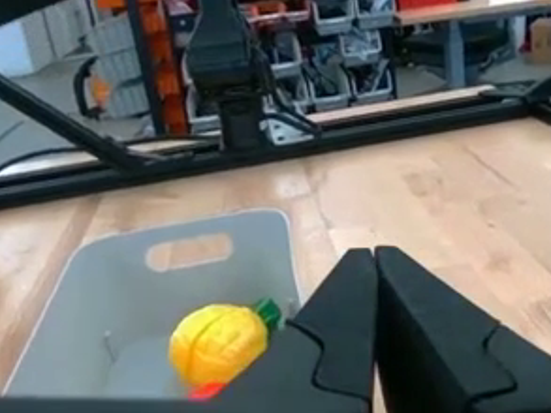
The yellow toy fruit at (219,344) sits 354 millimetres from the camera.
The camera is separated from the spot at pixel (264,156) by 727 millimetres.
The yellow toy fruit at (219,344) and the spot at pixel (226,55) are 410 millimetres apart.
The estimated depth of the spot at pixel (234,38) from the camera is 675 millimetres.
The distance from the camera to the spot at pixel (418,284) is 87 millimetres.
